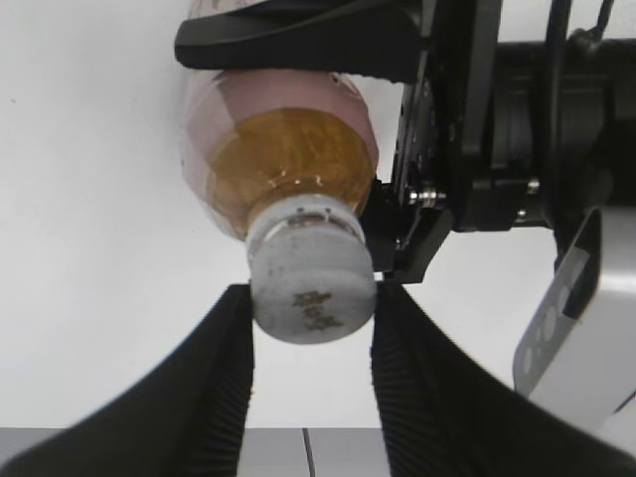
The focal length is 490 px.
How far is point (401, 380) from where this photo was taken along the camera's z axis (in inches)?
3.65

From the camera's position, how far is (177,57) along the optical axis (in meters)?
0.144

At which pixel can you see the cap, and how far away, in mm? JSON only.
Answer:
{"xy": [313, 283], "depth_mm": 102}

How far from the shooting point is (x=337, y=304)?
0.104 m

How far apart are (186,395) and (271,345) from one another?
395 mm

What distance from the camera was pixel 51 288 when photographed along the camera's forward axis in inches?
14.42

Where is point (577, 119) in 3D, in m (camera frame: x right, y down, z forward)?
(0.074, -0.029, 0.141)

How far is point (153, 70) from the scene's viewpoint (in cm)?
29.0

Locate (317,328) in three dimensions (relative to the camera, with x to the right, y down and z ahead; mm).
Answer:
(-1, 23, 106)

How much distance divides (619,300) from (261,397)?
44.6 centimetres

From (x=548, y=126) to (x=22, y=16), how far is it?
0.265 m

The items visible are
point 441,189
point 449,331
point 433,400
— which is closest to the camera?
point 433,400

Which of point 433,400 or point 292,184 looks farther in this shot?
point 292,184

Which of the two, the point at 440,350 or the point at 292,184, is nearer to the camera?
the point at 440,350

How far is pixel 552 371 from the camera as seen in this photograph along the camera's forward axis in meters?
0.125

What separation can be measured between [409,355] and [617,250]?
0.171 feet

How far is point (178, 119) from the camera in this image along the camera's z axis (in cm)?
31.1

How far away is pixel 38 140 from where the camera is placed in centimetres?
30.0
